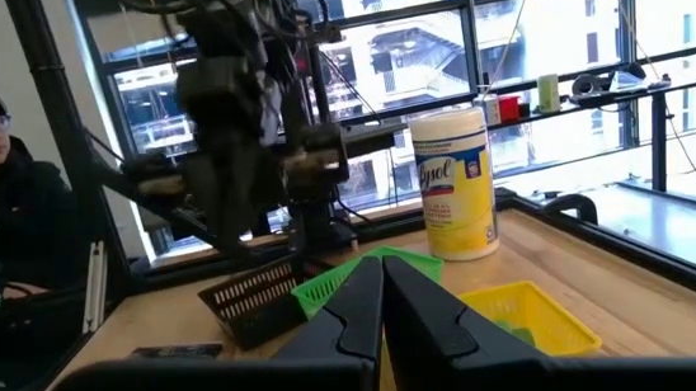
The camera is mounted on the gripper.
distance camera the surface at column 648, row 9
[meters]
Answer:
3.49
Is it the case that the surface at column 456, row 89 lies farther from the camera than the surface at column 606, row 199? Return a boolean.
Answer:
True
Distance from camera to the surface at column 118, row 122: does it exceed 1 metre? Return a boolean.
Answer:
True
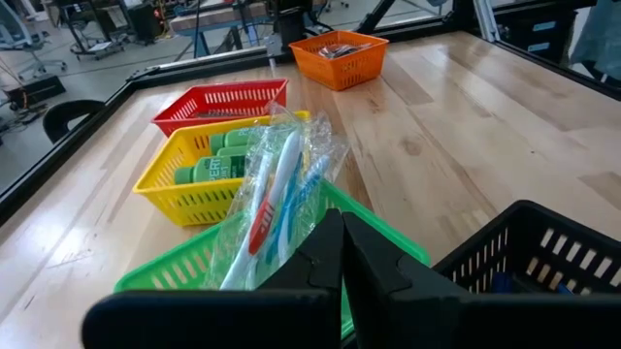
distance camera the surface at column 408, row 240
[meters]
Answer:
0.21
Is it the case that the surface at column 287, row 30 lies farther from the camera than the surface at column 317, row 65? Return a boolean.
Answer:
True
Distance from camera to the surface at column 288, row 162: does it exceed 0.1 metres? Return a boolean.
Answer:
True
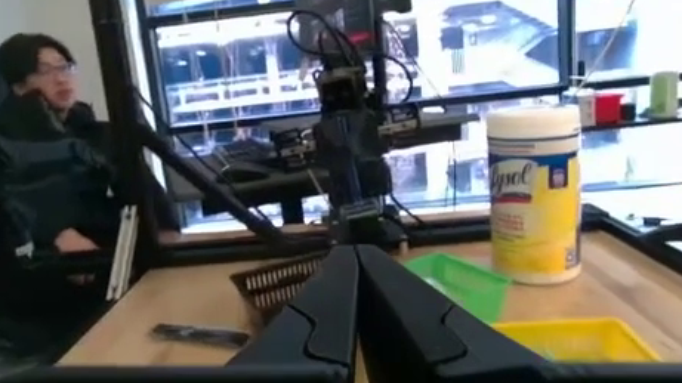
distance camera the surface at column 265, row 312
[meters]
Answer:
0.50
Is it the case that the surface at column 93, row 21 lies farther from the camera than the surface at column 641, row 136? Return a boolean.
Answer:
False
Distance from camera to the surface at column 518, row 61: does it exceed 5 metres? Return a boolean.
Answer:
False
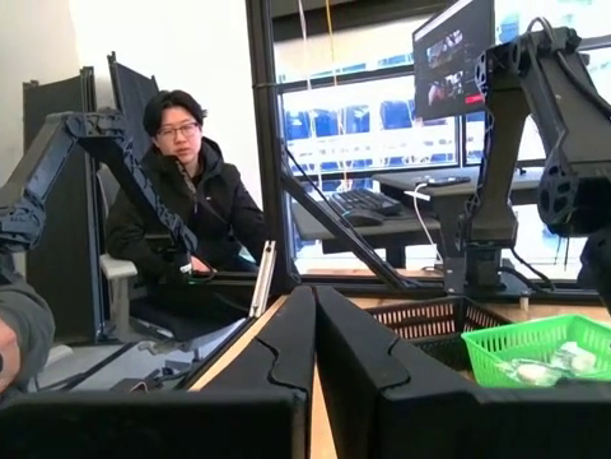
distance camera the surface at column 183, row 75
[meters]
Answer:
3.16
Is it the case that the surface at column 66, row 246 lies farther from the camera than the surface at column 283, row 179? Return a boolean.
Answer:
True
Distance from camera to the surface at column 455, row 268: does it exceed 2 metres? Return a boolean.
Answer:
False
